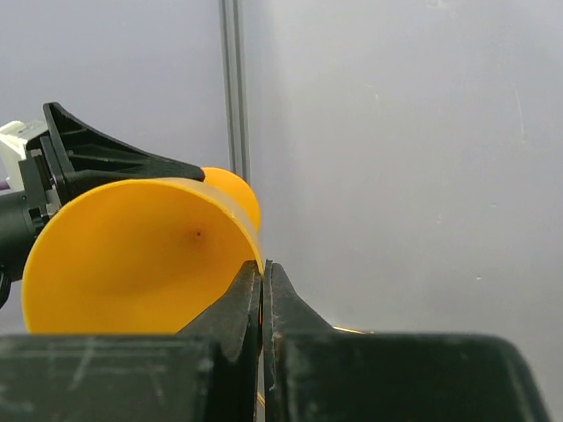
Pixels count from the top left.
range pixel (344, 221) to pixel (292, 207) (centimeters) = 13
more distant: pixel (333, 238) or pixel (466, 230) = pixel (333, 238)
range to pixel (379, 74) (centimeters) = 53
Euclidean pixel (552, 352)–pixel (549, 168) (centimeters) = 22
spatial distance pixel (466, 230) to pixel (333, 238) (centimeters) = 24
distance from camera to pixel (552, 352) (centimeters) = 47
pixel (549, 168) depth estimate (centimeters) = 42
